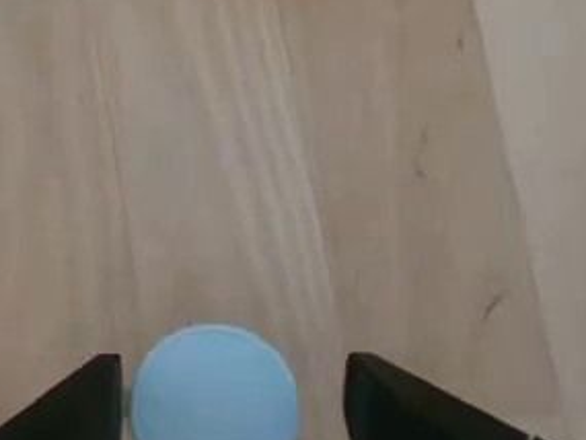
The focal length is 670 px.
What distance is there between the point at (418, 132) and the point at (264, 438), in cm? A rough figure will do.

10

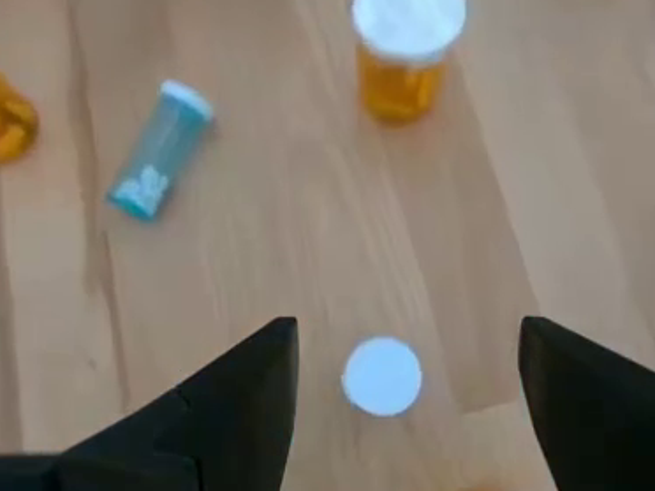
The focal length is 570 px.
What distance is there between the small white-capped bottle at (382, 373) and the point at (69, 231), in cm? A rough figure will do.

17

